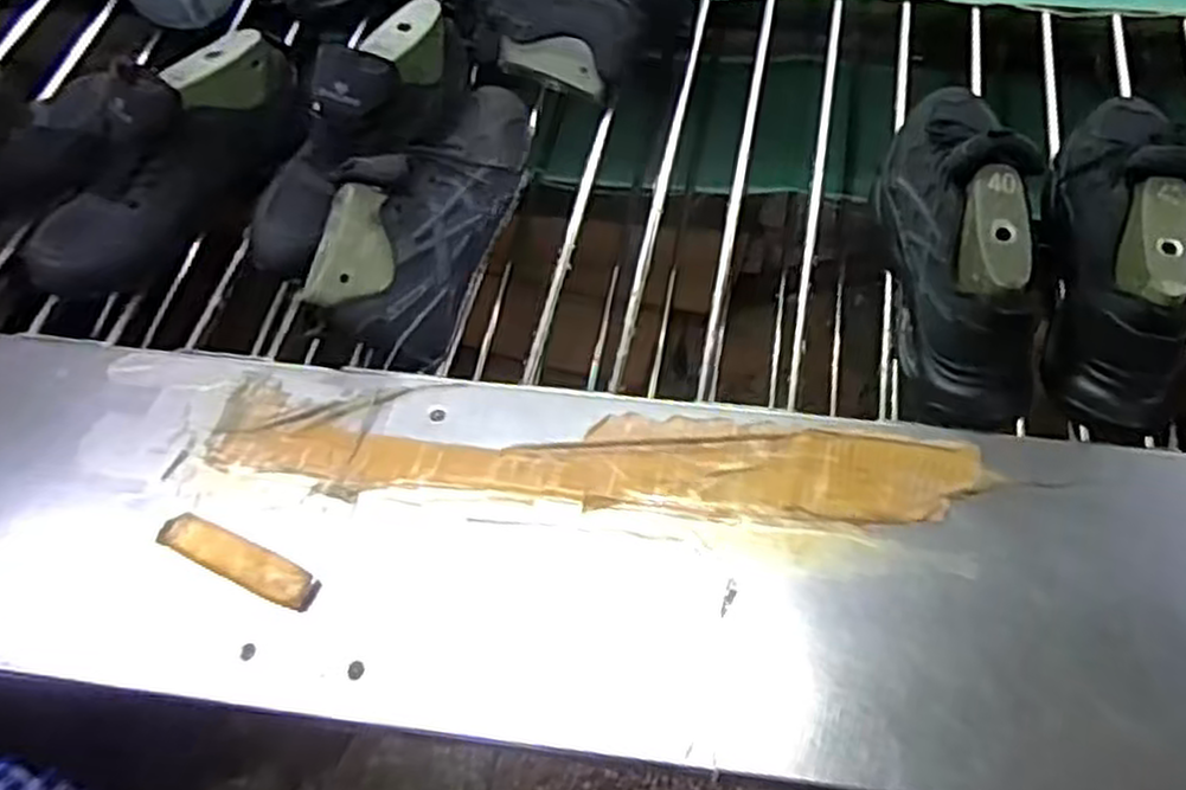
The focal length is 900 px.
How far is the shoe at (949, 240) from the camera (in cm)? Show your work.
Edge pixels: (963, 88), (951, 428)
True size across the line of sight: about 26.1 cm
Size in the image = sqrt((963 - 951)^2 + (428 - 88)^2) = 340 px
Distance = focal length * true size / size in the image = 900 * 26.1 / 340 = 69.1 cm
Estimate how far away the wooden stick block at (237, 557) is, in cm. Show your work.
Edge pixels: (163, 524), (314, 600)
True size across the line of sight: about 11.0 cm
Size in the image = sqrt((314 - 163)^2 + (600 - 524)^2) = 169 px
Distance = focal length * true size / size in the image = 900 * 11.0 / 169 = 58.6 cm
